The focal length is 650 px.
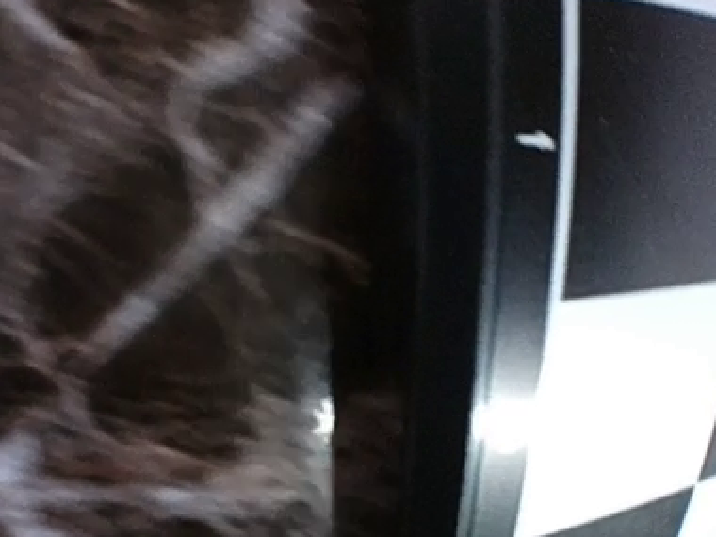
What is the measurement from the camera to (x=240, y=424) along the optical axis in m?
0.07

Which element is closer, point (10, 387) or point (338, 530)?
point (10, 387)

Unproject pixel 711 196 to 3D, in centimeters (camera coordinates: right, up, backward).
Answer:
(4.0, 0.9, -6.7)

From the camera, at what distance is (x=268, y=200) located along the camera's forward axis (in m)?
0.07

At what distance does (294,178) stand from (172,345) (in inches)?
0.90

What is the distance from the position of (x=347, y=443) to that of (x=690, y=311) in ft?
0.15

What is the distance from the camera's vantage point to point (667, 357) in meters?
0.07

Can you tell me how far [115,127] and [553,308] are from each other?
48mm

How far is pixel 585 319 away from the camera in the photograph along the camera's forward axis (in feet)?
0.21

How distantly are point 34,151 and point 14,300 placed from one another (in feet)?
0.05

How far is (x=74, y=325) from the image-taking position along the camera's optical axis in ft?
0.21

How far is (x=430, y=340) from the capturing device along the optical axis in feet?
0.20

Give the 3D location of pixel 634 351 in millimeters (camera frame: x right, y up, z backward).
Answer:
(32, -9, -69)

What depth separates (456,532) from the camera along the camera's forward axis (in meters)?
0.07

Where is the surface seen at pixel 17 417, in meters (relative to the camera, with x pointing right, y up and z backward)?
(-0.039, -0.017, -0.066)

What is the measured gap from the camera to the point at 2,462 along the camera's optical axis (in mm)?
66

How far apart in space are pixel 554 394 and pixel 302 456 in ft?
0.11

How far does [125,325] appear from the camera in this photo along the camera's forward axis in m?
0.07

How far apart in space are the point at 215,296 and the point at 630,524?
0.207 feet
